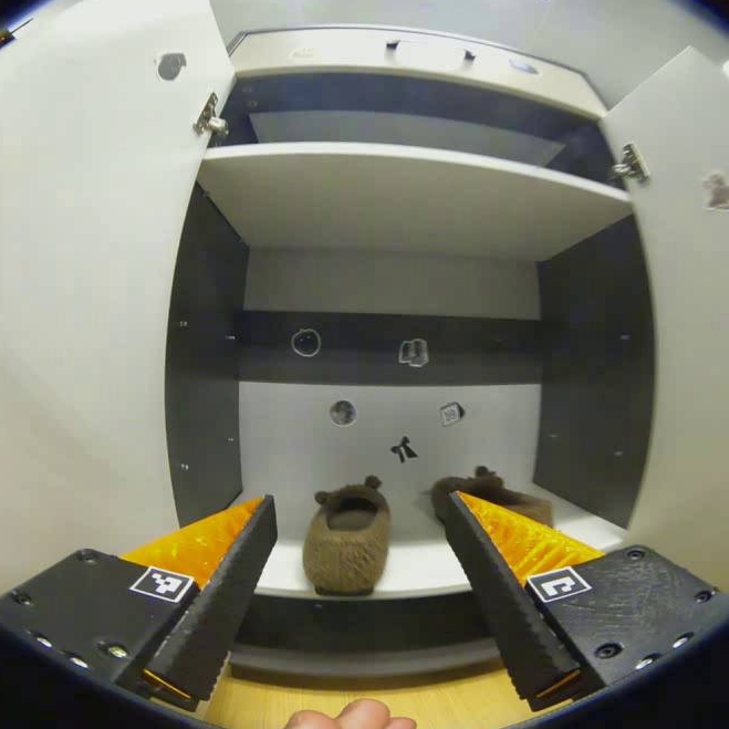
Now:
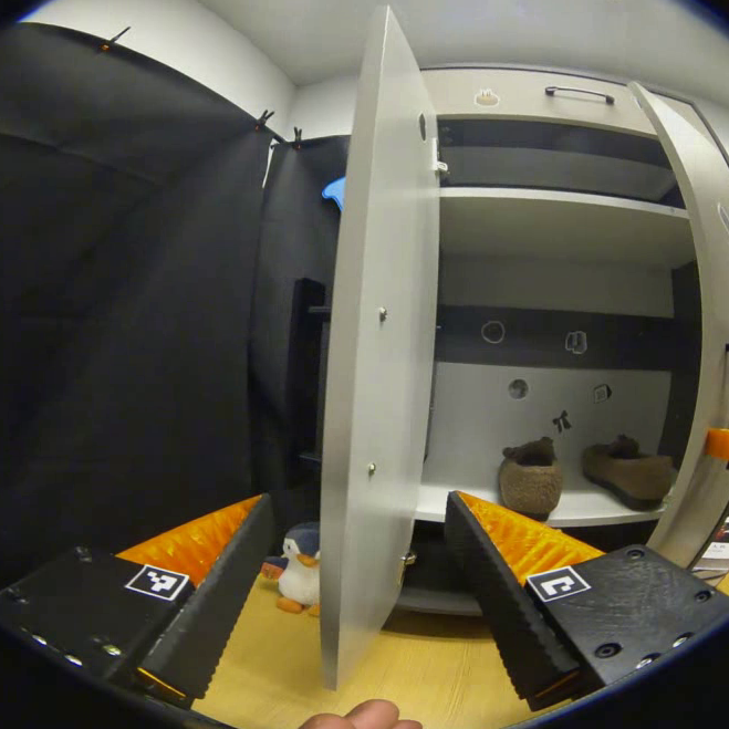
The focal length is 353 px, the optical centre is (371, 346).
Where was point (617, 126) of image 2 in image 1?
[476, 80]
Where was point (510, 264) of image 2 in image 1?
[329, 259]
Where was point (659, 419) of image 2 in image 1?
[529, 444]
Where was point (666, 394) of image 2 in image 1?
[535, 412]
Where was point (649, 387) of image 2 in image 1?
[512, 405]
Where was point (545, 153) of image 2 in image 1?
[379, 119]
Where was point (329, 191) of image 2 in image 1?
hidden
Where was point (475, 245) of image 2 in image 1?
[281, 232]
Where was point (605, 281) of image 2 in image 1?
[452, 277]
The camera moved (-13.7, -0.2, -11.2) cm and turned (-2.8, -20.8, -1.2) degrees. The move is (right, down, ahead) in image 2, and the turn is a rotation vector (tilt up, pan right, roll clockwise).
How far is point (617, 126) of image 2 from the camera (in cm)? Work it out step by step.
In image 1: (476, 80)
Lens distortion: too large to triangulate
Depth by eye ≈ 32.0 cm
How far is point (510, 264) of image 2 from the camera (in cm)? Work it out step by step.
In image 1: (329, 259)
Lens distortion: too large to triangulate
Depth by eye ≈ 62.6 cm
